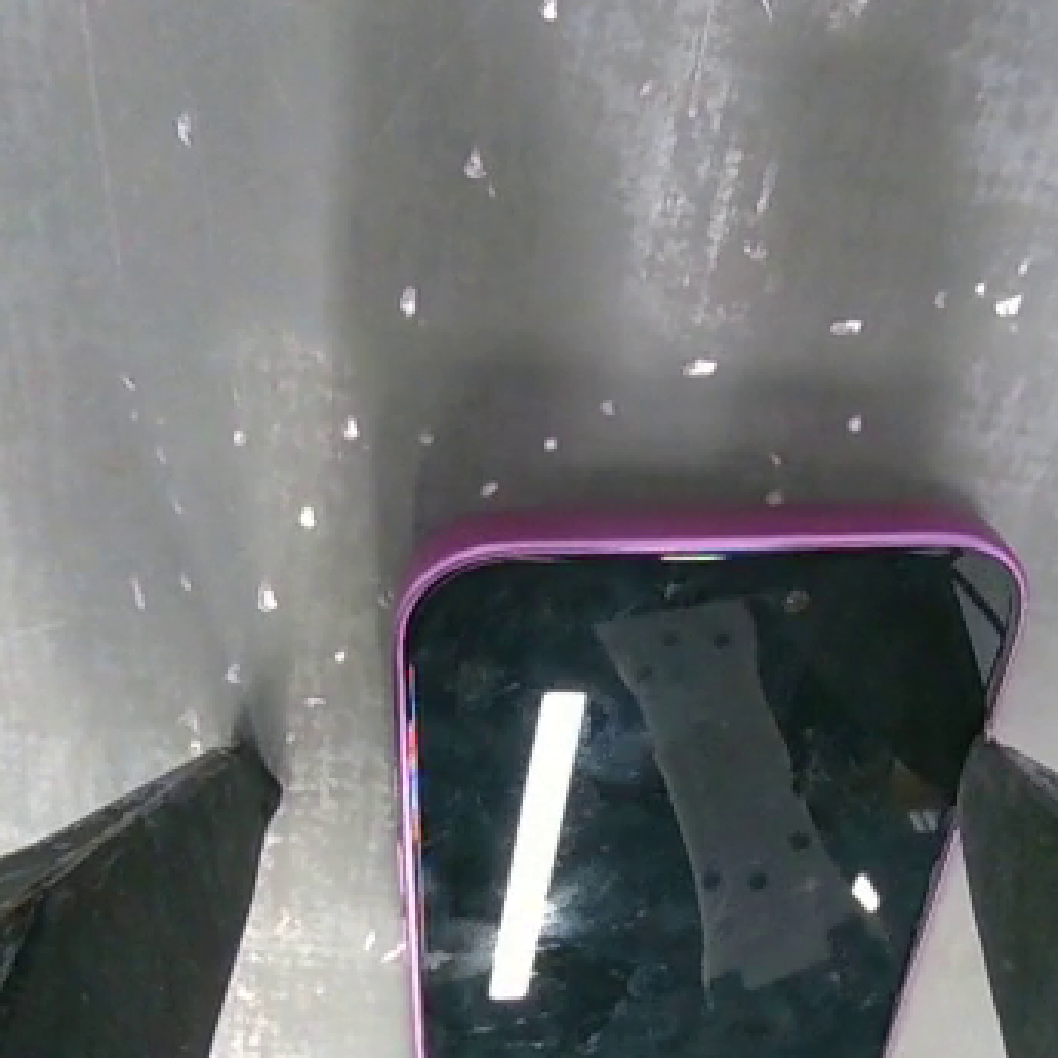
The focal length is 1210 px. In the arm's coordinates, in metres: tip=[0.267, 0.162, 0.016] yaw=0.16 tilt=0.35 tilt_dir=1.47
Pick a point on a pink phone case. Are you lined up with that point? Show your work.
Pink phone case: pixel (868, 527)
Going straight down, the gripper lands at: (609, 770)
Error right in the picture ≈ 0.029 m
Error up in the picture ≈ 0.033 m
Picture right, in the arm's axes = (cos(yaw), sin(yaw)) = (cos(0.16), sin(0.16)) = (0.987, 0.159)
Picture up, in the arm's axes = (-sin(yaw), cos(yaw)) = (-0.159, 0.987)
Move = error right * picture right + error up * picture up = 0.029 * (0.987, 0.159) + 0.033 * (-0.159, 0.987) = (0.023, 0.037) m
New position = tip + move = (0.267, 0.162) + (0.023, 0.037) = (0.290, 0.199) m
Distance to move = sqrt(0.023^2 + 0.037^2) = 0.044 m
Lined up (within 0.02 m)? 0.044 >= 0.02, so no
